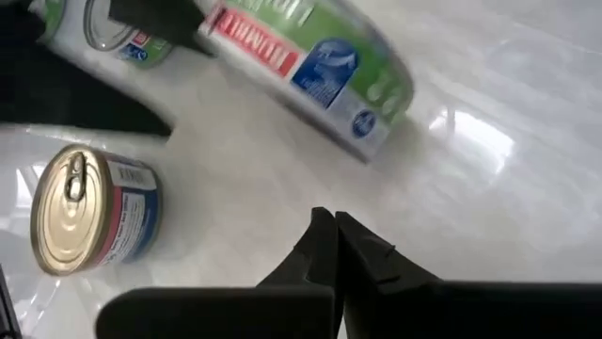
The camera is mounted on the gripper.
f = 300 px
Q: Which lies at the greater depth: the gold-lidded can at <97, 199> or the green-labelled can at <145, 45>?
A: green-labelled can
